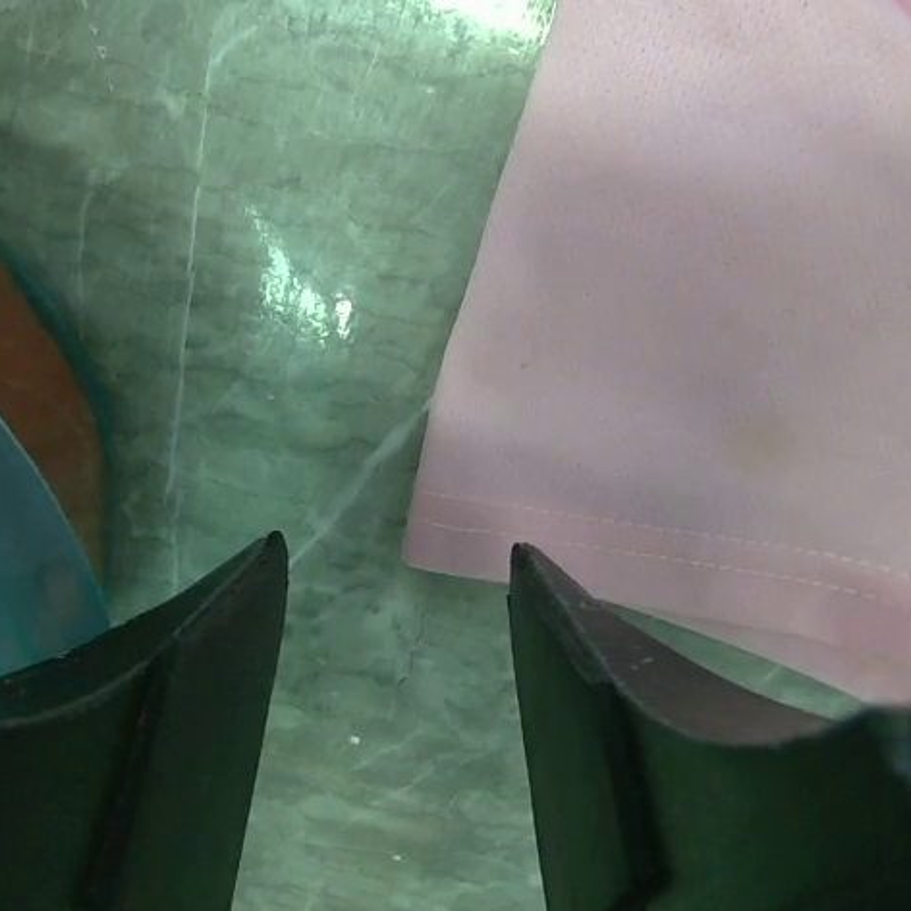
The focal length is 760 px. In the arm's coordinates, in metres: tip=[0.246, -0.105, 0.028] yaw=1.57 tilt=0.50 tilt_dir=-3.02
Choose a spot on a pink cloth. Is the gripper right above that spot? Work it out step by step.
Pink cloth: pixel (744, 375)
Going straight down, the gripper lands at: (406, 512)
Error right in the picture ≈ 0.067 m
Error up in the picture ≈ 0.034 m
Picture right, in the arm's axes = (cos(yaw), sin(yaw)) = (cos(1.57), sin(1.57)) = (0.001, 1.000)
Picture up, in the arm's axes = (-sin(yaw), cos(yaw)) = (-1.000, 0.001)
Move = error right · picture right + error up · picture up = 0.067 · (0.001, 1.000) + 0.034 · (-1.000, 0.001) = (-0.034, 0.067) m
New position = tip + move = (0.246, -0.105) + (-0.034, 0.067) = (0.212, -0.038) m
Distance to move = √((-0.034)² + 0.067²) = 0.075 m
Lined up (within 0.02 m)? 0.075 ≥ 0.02, so no
